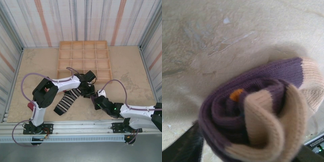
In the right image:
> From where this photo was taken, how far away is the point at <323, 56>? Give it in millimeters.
139 millimeters
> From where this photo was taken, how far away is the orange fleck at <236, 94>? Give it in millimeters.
83 millimeters
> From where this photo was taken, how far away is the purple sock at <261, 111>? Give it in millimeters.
66 millimeters
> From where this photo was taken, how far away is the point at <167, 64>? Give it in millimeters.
68 millimeters
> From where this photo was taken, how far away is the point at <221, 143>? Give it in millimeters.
63 millimeters
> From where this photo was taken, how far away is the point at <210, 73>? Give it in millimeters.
84 millimeters
